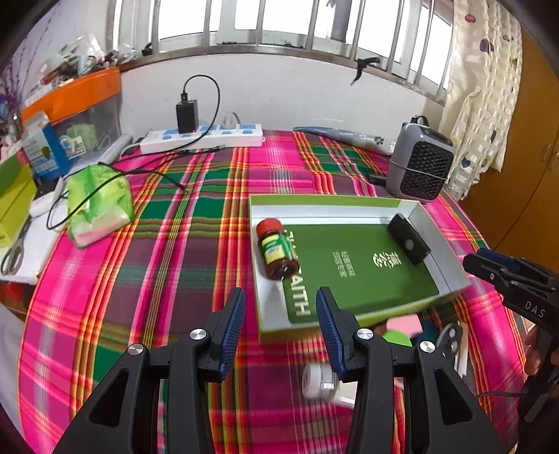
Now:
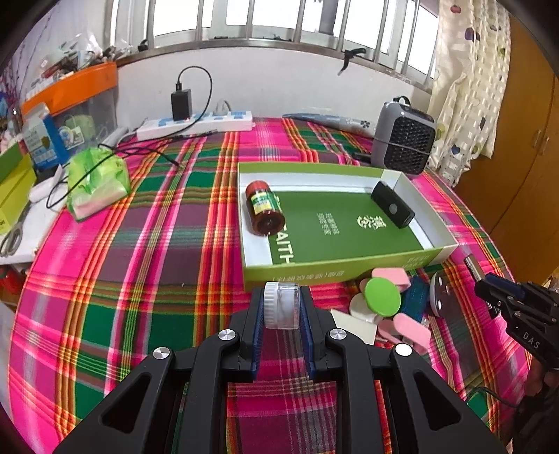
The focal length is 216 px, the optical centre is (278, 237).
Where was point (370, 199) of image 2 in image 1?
[385, 232]
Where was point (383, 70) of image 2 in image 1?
[396, 80]
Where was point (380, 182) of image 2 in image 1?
[397, 215]
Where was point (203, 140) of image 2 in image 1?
[210, 157]
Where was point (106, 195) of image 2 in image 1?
[108, 223]
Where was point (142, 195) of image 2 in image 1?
[146, 223]
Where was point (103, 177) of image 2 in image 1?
[104, 202]
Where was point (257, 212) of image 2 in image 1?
[269, 261]
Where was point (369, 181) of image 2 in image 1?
[385, 211]
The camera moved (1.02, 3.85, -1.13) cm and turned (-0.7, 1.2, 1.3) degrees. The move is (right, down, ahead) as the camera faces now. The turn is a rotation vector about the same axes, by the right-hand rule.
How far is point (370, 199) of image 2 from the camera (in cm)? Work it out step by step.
Same point in image 1: (385, 232)
Lens distortion: too large to triangulate
Depth ≈ 27.2 cm
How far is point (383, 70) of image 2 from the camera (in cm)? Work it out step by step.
Same point in image 1: (396, 80)
Lens distortion: too large to triangulate
Depth ≈ 50.0 cm
